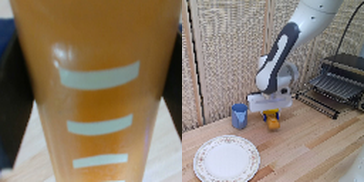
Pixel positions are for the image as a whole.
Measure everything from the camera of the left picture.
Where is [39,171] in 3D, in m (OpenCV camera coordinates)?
(-0.056, 0.065, 0.191)

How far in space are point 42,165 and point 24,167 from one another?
0.017 m

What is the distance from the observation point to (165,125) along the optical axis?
18.1 cm

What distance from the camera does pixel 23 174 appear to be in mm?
190

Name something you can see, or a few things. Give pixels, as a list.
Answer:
- bread (100, 100)

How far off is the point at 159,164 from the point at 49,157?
0.432 feet

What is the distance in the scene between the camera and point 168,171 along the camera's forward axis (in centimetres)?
22.5

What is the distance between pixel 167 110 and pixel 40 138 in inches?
4.83

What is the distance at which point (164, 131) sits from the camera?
18.5 centimetres

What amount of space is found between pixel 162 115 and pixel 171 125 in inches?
0.69

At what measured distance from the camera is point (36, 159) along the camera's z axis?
181mm

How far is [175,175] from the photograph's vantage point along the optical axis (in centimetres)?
23.2

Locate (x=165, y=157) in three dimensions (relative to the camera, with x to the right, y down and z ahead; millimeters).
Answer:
(87, 59, 208)

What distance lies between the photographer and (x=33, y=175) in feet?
0.634

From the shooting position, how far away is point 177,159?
0.704 feet
